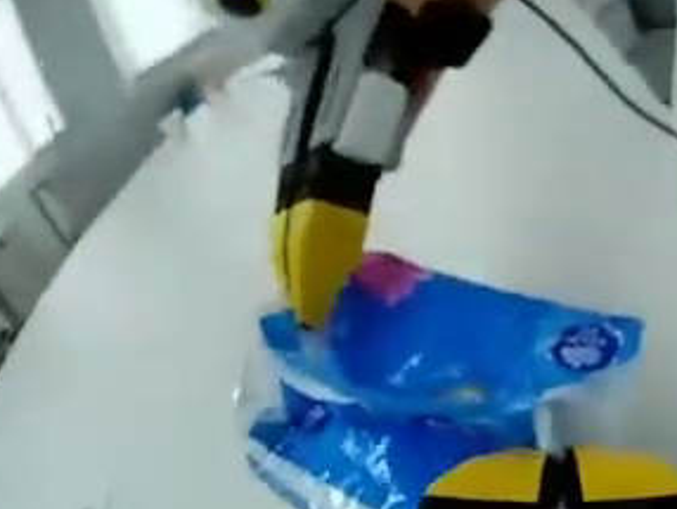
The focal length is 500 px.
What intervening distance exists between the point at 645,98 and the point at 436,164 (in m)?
0.24

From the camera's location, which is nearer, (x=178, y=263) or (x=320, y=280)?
(x=320, y=280)

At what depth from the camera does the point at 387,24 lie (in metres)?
0.18

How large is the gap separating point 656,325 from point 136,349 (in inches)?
21.30

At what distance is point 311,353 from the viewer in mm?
189

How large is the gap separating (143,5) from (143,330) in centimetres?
227.1

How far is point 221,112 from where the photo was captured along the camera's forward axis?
1307mm

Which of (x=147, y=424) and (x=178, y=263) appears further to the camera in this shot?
(x=178, y=263)

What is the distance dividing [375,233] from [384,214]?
0.100 feet

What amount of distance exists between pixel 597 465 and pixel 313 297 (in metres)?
0.12

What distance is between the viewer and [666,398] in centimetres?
22.0

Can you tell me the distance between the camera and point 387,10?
0.18 meters

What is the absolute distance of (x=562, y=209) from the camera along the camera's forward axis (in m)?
0.38

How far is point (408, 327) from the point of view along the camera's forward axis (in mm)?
173

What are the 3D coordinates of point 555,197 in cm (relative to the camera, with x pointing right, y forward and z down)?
(18.2, 39.5, -4.9)

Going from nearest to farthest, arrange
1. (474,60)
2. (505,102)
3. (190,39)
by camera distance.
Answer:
(505,102) < (474,60) < (190,39)

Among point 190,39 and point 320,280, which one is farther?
point 190,39

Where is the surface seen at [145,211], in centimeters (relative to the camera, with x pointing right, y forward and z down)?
(-39.5, 95.1, -7.5)

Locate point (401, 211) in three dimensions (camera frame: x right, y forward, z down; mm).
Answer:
(62, 494, -42)

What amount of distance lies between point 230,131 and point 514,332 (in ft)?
3.38

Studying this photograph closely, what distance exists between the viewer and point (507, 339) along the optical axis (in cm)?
15.1

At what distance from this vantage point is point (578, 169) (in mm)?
407

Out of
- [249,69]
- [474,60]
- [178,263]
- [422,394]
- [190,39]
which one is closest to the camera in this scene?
[422,394]
